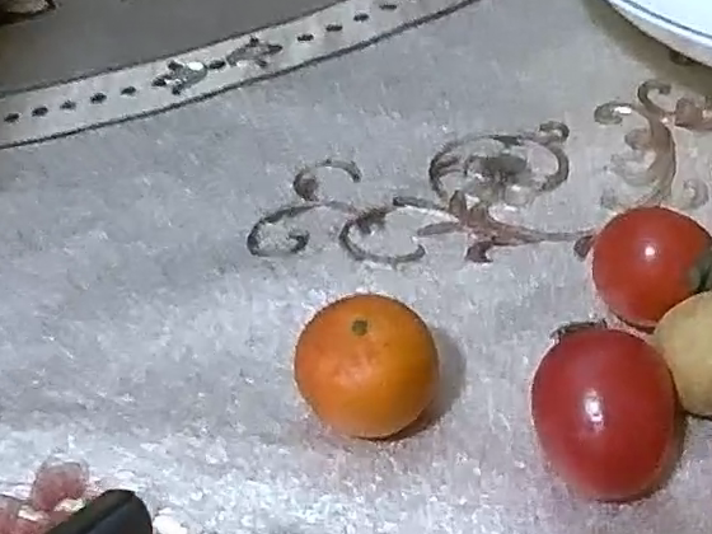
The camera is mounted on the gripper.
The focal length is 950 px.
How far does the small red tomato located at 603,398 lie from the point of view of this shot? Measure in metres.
0.181 metres.
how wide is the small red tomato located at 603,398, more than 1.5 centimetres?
Yes.
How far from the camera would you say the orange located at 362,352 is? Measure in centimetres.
19.3 centimetres.
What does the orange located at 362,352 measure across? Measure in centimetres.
3.0 centimetres.
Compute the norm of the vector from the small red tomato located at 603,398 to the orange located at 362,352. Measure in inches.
1.9 inches.
